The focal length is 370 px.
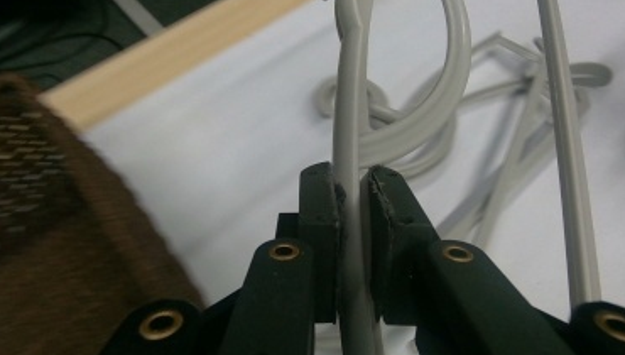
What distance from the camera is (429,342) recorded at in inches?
2.75

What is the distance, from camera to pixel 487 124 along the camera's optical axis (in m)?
0.361

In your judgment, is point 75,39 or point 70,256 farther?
point 75,39

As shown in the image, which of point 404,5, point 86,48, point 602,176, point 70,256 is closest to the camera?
point 70,256

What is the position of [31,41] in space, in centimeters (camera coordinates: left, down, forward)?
(108.6, -52.6, 140.6)

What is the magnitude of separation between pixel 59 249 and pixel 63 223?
2.2cm

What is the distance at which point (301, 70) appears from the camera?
39.6 centimetres

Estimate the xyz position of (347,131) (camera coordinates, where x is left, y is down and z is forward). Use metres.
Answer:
(-0.010, -0.014, 0.109)

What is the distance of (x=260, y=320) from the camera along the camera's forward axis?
57 mm

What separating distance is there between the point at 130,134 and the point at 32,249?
12.8 cm

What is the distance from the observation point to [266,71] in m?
0.395

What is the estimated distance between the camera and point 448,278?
6.5 centimetres

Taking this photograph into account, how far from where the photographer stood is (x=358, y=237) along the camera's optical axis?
93mm

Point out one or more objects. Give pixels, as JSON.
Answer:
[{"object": "lifted hanger", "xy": [347, 120]}]

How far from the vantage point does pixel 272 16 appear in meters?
0.467

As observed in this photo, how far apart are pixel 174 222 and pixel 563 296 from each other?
1.057 feet

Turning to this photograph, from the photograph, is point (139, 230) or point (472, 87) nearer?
point (139, 230)

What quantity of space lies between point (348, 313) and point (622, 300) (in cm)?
31.0
